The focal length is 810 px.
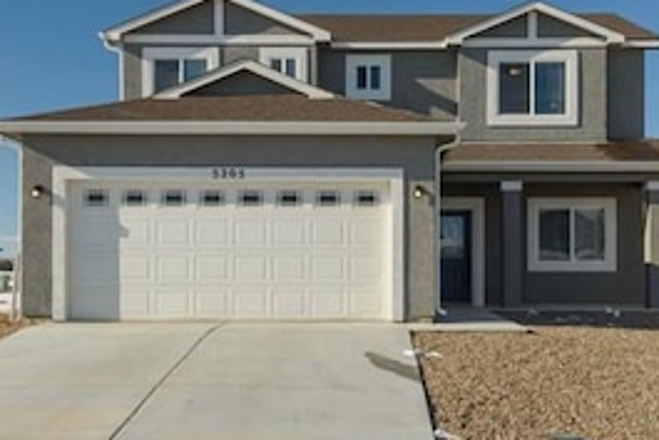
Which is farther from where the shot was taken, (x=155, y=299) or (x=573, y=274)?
(x=573, y=274)

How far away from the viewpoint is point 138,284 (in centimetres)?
1342

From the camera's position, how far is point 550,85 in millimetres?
19286

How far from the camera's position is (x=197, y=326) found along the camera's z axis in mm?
12918

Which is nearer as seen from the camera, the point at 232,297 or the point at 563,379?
the point at 563,379

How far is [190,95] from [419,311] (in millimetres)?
6863

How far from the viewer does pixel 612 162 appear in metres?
17.2

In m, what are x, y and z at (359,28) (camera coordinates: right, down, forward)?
(0.80, -4.95, 20.97)

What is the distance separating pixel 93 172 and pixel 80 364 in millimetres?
3986

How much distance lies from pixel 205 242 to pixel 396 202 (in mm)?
3240

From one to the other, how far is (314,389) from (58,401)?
9.44ft

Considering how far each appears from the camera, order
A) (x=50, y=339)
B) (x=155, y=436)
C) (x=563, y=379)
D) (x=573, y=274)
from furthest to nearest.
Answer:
(x=573, y=274), (x=50, y=339), (x=563, y=379), (x=155, y=436)

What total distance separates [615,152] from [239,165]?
9141 mm

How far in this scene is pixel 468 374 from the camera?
9.85 meters

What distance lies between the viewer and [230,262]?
13415mm

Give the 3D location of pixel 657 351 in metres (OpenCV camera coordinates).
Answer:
(4.62, 1.85, 11.09)

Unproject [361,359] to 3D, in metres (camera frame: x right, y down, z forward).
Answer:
(0.45, 1.87, 10.73)

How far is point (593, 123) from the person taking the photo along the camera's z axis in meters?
19.0

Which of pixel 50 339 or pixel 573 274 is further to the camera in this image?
pixel 573 274

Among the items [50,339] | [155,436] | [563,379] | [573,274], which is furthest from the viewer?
[573,274]

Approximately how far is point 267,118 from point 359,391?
5812 mm

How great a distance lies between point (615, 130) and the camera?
63.8 feet

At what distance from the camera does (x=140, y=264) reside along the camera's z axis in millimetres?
13451
